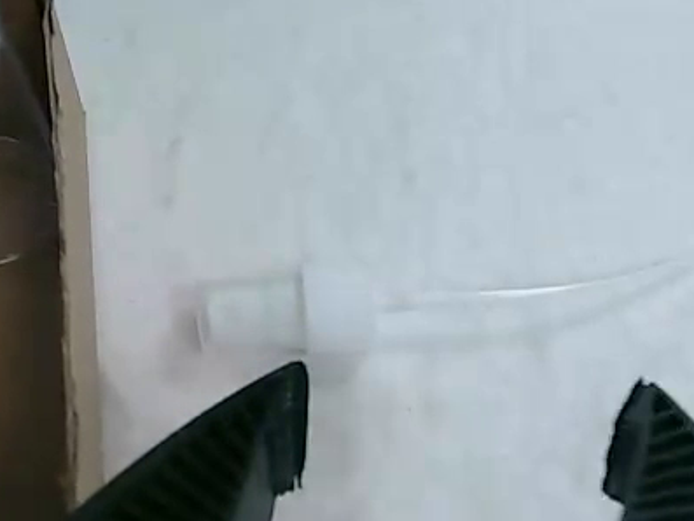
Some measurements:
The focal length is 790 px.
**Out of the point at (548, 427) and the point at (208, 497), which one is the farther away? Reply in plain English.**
The point at (548, 427), it's more distant.

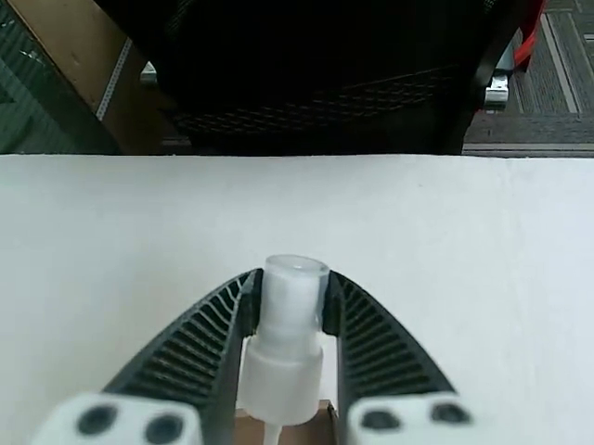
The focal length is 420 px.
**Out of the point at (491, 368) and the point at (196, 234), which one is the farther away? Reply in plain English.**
The point at (196, 234), it's more distant.

